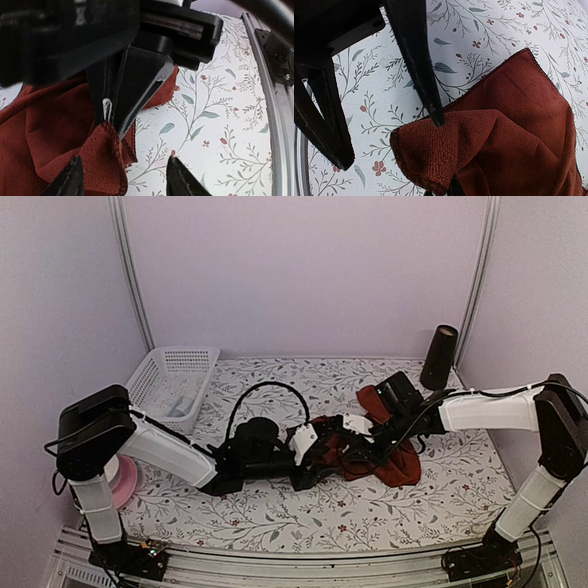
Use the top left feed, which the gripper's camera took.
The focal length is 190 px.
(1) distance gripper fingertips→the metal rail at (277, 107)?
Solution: ~28.4 centimetres.
